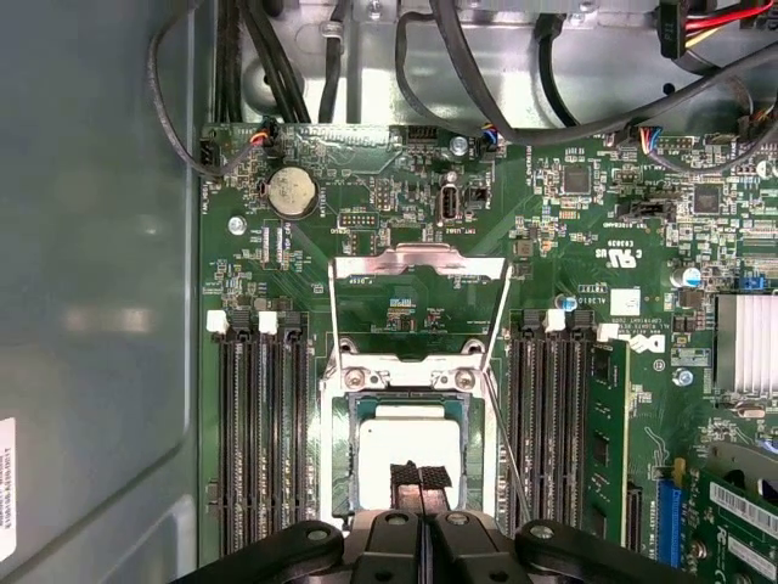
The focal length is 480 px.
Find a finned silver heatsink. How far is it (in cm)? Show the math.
Location: (747, 337)
Edges: (747, 296), (747, 397)
Size in pixels = 397 − 296 = 101 px
Actual size ≈ 4.2 cm
Distance = focal length × actual size ÷ size in pixels = 480 × 4.2 ÷ 101 = 20.0 cm
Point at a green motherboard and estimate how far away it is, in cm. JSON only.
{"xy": [395, 274], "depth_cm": 20.2}
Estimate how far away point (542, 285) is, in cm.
20.7
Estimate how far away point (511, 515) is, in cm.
20.7
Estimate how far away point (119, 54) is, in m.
0.145
